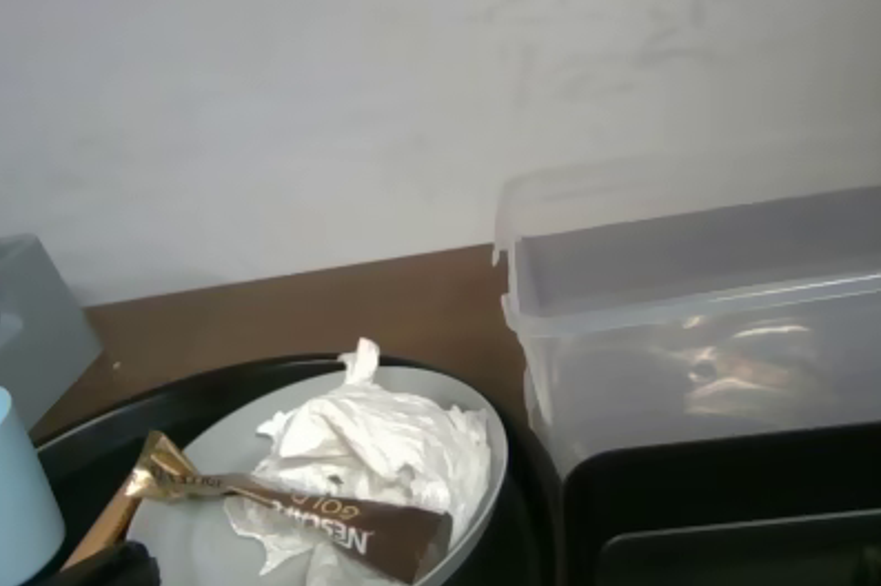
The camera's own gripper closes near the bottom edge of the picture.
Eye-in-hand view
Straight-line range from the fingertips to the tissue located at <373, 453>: 25 centimetres.
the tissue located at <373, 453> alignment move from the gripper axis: Left: 6 centimetres, down: 13 centimetres.
